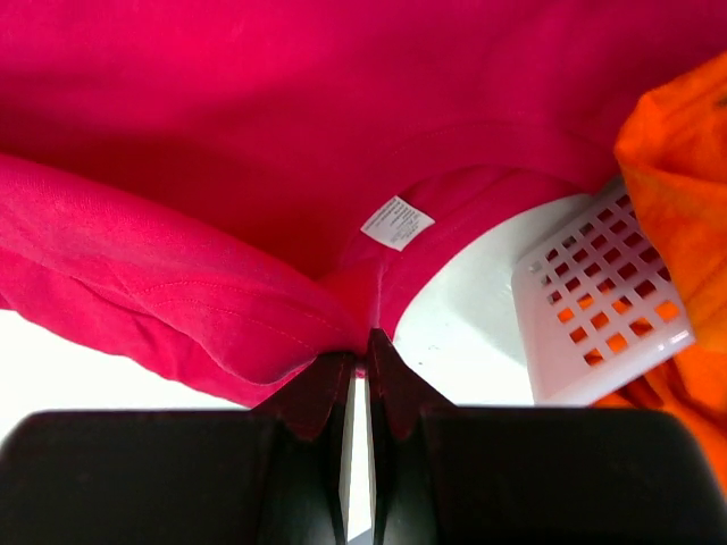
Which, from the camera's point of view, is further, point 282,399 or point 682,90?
point 682,90

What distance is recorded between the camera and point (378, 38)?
6.57 inches

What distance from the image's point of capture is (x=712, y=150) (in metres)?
0.141

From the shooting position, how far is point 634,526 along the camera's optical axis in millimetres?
28

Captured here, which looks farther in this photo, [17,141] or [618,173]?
[618,173]

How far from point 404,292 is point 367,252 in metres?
0.038

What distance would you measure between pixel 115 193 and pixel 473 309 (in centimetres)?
20.8

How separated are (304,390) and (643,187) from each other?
12.0 cm

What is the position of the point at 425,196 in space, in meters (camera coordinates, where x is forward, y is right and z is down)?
(0.216, 0.032, -0.035)

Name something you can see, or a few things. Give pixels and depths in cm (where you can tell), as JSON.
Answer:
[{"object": "bright orange t-shirt", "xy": [677, 147], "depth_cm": 14.8}, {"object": "white plastic mesh basket", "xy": [591, 307]}, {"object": "crimson shirt", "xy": [284, 137], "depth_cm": 18.7}]

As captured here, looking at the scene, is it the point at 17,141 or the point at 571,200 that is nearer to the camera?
the point at 17,141

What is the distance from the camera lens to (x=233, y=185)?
194 millimetres

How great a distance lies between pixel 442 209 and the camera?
0.732 ft

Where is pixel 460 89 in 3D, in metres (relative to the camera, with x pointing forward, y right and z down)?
(0.187, 0.042, -0.076)

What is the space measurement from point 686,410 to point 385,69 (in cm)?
21.5

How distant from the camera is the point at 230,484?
0.036 metres

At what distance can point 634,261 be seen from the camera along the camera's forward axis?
0.185 metres

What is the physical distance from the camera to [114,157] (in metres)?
0.180
